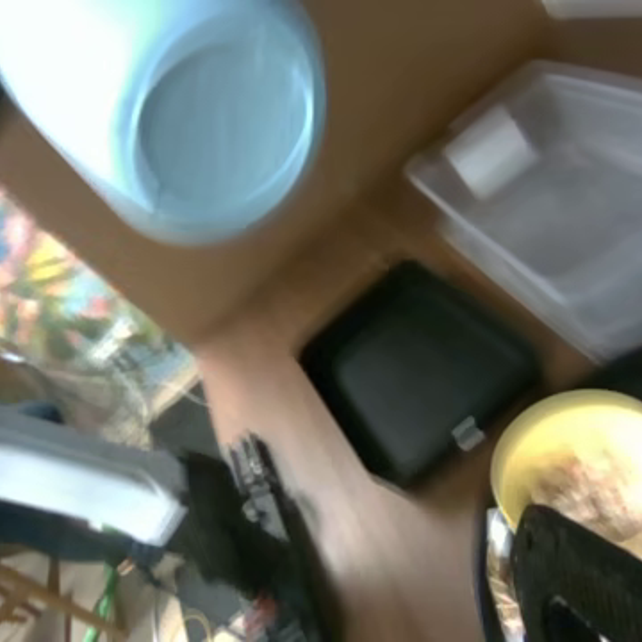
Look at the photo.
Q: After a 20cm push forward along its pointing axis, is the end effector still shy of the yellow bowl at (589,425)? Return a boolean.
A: True
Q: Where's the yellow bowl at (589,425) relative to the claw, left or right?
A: right
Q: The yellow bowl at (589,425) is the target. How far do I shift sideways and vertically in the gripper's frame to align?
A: Right: 25.9cm, down: 18.0cm
